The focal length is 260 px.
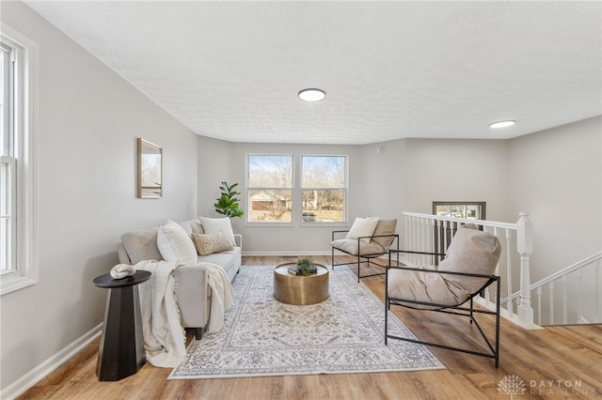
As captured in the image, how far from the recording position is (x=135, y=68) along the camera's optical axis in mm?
2348

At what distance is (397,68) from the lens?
226 cm

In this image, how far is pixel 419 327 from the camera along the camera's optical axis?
238 centimetres

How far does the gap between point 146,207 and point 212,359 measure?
1.95 m

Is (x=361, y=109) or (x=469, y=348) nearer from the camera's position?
(x=469, y=348)

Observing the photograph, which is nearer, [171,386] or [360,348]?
[171,386]

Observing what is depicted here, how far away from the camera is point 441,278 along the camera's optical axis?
2104 mm

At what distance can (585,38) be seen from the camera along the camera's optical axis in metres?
1.83

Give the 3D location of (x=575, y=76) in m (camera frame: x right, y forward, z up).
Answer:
(2.53, 2.40, 1.14)

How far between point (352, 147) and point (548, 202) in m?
3.38

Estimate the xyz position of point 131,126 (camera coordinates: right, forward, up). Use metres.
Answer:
(-1.79, 2.75, 0.78)

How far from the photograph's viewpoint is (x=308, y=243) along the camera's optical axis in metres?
5.45

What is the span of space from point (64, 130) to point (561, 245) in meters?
6.13

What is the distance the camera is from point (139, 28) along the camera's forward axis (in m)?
1.77

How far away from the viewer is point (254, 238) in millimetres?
5352

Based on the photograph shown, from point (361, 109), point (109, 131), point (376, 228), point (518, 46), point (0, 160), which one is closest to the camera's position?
point (0, 160)

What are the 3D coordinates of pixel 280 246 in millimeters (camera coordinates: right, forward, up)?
(-419, 5402, -966)

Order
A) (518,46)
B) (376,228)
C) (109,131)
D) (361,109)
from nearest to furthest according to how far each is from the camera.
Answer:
1. (518,46)
2. (109,131)
3. (361,109)
4. (376,228)

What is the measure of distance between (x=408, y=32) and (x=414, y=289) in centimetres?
188

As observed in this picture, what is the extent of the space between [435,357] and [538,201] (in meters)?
3.99

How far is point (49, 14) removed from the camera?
1690 mm

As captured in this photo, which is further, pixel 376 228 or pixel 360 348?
pixel 376 228

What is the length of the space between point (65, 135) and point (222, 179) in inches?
130
